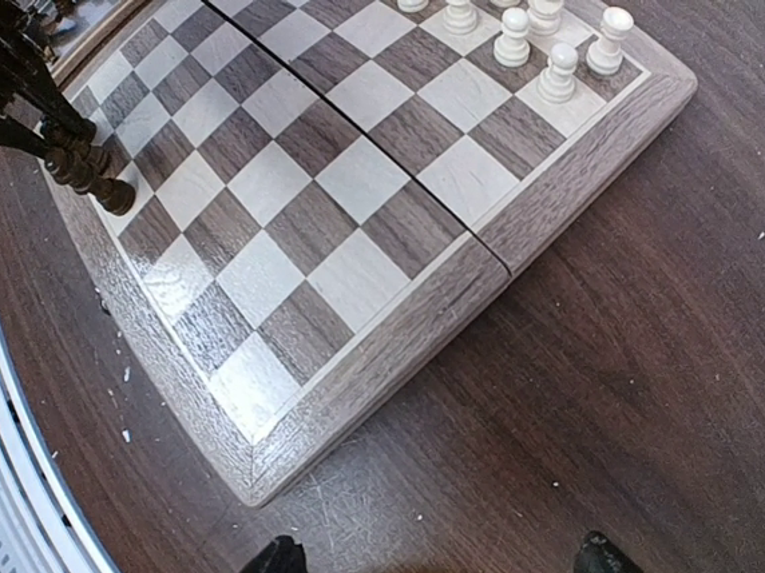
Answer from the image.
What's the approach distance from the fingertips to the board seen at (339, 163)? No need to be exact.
0.13 meters.
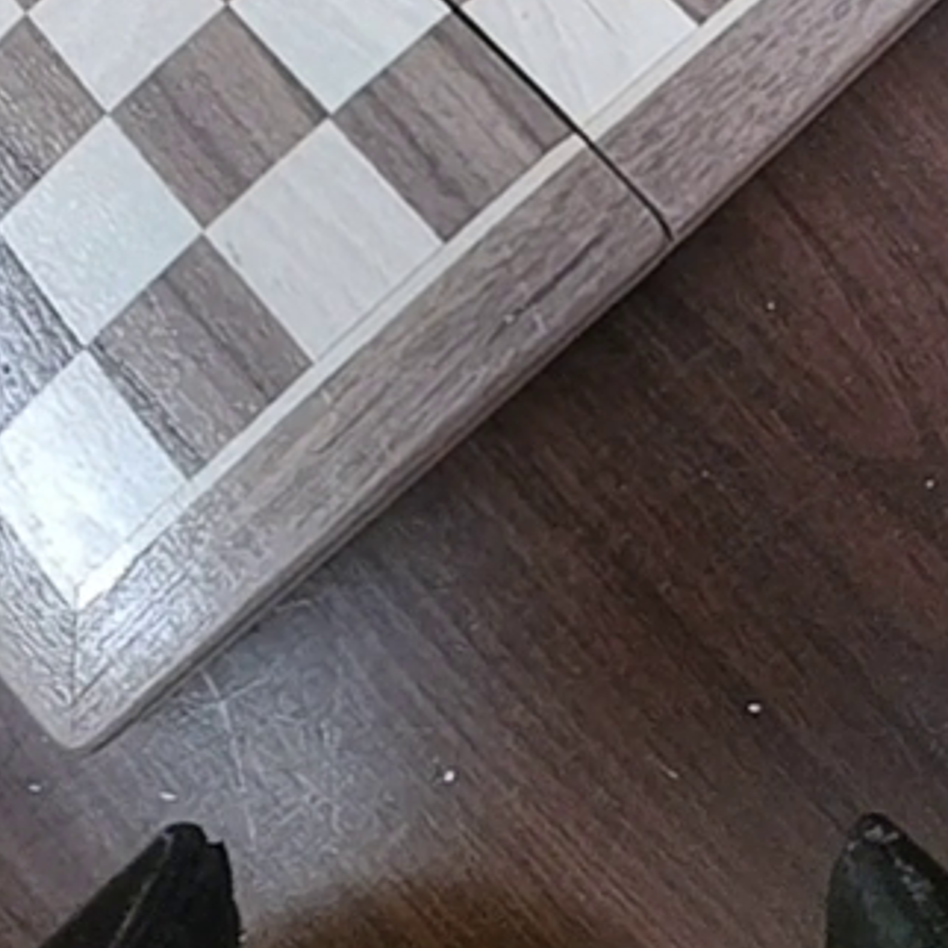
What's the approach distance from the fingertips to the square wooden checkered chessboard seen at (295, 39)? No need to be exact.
0.11 meters.
